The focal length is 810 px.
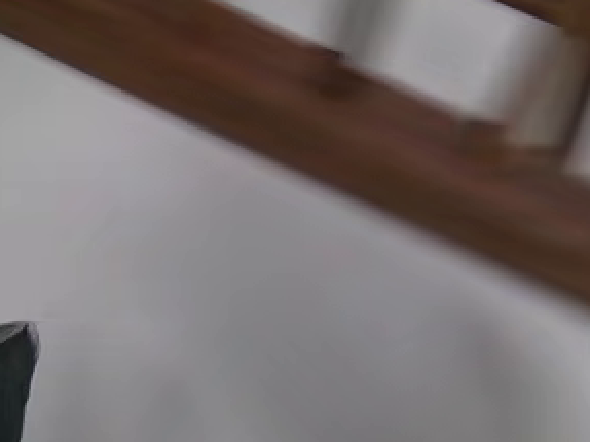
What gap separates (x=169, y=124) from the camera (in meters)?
0.210

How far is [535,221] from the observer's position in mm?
182

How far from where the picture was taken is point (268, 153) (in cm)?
19.9

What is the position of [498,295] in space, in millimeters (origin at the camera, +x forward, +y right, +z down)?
(193, 48, 18)

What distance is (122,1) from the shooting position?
194 mm

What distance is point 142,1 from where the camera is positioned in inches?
7.72

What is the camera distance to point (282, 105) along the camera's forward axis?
7.48 inches

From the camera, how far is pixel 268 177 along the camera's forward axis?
0.672 feet

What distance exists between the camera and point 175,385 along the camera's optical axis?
160mm

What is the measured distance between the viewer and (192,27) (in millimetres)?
195
